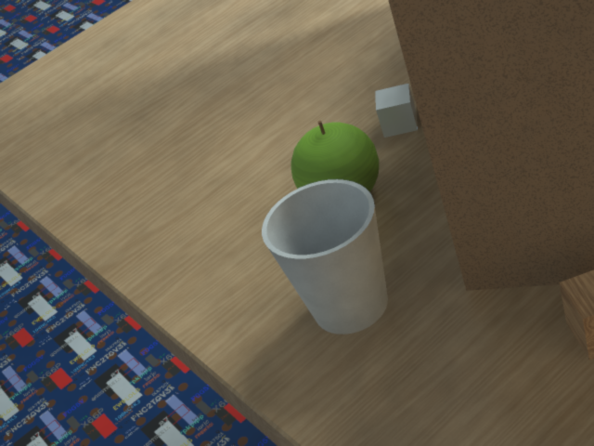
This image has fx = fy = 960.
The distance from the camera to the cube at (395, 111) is 718 mm.
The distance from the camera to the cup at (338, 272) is 548 mm.
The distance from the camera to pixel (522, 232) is 547 mm.
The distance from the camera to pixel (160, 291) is 676 mm.
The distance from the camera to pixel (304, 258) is 538 mm.
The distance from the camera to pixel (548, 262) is 559 mm.
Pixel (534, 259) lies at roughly 560 mm from the camera.
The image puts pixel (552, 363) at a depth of 527 mm.
